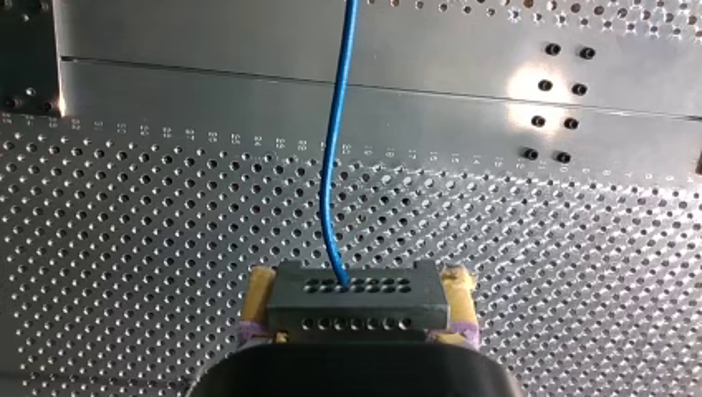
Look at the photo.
Prompt: Estimate the camera's range to point <214, 275>.
(A) 122 mm (B) 243 mm (C) 483 mm (D) 61 mm
Response: (C)

Prompt: How far is point <613, 280> from where the picture was taken?
(A) 231 mm (B) 109 mm (C) 1048 mm (D) 492 mm
Response: (D)

Prompt: So how far away from us is point <588, 369> in this picture?
(A) 334 mm (B) 522 mm
Response: (B)

